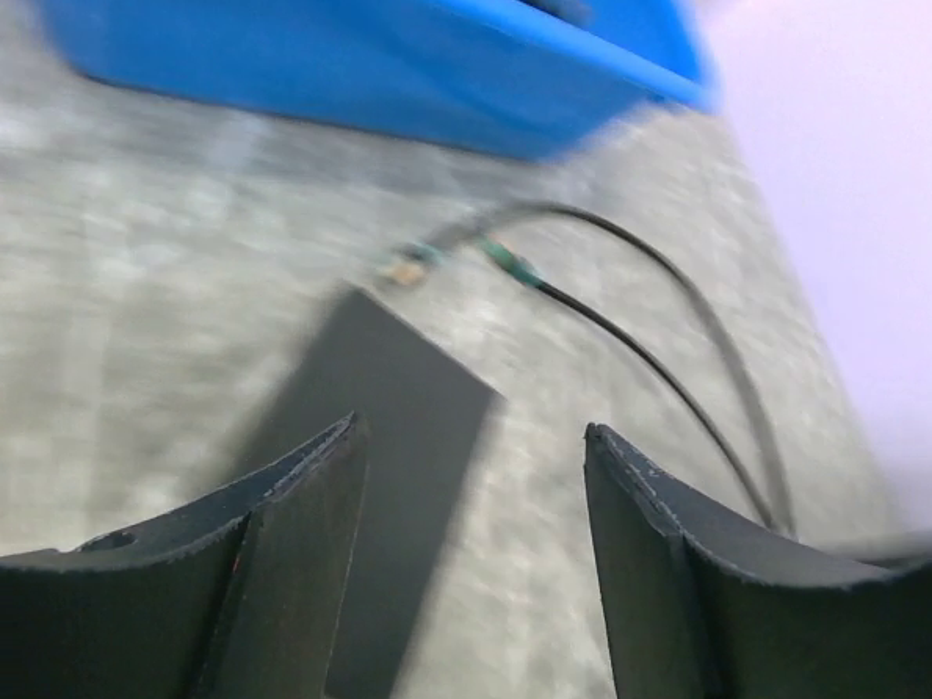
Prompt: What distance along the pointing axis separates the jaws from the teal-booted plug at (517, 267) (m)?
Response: 0.225 m more.

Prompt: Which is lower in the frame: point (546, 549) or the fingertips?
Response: In the frame, point (546, 549) appears lower than the fingertips.

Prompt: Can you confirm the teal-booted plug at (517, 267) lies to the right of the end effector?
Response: yes

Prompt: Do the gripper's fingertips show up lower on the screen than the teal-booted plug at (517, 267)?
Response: Yes.

